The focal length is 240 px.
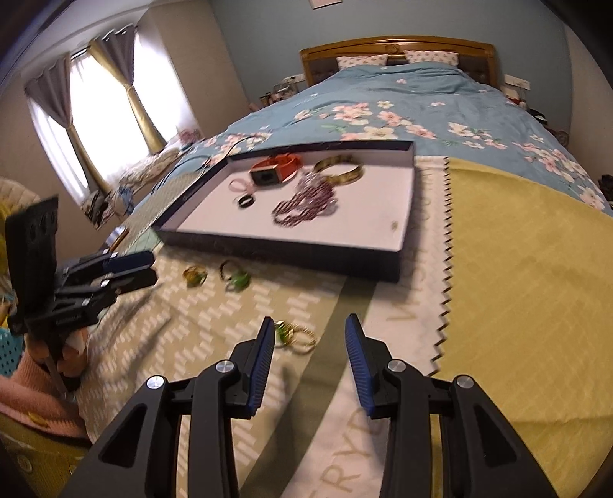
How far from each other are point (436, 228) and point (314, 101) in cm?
98.9

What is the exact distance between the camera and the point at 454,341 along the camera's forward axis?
0.116 metres

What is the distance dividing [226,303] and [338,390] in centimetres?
11.2

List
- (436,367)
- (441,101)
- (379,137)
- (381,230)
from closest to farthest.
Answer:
(436,367)
(381,230)
(379,137)
(441,101)

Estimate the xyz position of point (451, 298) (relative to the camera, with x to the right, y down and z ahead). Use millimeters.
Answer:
(95, 22, 135)

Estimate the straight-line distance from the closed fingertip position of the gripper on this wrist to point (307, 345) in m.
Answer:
0.020

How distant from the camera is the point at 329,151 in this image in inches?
11.32

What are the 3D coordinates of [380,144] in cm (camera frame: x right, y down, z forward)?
(8.9, -14.8, 25.3)

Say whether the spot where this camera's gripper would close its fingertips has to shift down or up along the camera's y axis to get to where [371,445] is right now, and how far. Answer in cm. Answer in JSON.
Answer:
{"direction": "down", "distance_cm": 5.7}

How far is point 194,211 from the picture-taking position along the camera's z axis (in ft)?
1.038

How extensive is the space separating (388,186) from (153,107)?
9.260 ft

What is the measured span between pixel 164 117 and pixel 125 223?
8.107ft

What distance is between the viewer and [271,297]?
0.176 meters

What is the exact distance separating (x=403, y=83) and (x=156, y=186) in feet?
5.130

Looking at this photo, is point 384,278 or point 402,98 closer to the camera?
point 384,278

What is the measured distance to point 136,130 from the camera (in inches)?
67.20

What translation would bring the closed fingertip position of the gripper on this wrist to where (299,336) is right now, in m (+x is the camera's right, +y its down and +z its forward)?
(-0.007, 0.010, 0.020)

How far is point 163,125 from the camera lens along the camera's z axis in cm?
191.2

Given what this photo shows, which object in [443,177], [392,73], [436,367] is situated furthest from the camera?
[392,73]

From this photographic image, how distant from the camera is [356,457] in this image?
8.9cm

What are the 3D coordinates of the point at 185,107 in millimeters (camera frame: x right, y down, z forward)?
(-1297, -1671, 1820)

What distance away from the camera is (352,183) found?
0.250 meters

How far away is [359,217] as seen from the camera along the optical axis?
20.9 centimetres

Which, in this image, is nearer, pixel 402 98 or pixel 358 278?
pixel 358 278

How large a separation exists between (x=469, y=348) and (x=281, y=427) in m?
0.119

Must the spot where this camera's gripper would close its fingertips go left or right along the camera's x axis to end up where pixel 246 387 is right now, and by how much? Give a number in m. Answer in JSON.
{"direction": "left", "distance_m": 0.022}
